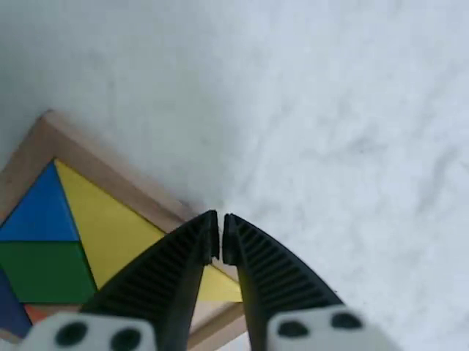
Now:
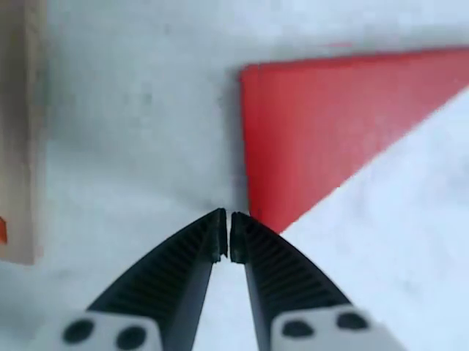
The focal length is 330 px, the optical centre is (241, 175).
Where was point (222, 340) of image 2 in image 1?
out of view
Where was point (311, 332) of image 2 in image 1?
on the gripper
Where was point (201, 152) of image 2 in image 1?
hidden
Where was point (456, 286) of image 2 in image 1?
out of view
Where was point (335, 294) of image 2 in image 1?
on the gripper
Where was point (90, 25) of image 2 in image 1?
hidden
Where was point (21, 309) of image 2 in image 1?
out of view
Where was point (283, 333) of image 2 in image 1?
on the gripper
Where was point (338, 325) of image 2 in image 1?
on the gripper
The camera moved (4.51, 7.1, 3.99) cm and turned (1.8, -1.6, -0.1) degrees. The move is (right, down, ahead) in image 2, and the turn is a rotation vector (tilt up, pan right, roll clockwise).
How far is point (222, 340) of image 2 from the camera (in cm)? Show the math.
Match in image 1: out of view, so can't triangulate
Depth ≈ 16.5 cm
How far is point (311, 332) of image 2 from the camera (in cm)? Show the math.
Match in image 1: it moves with the camera, so can't triangulate
Depth ≈ 7.2 cm
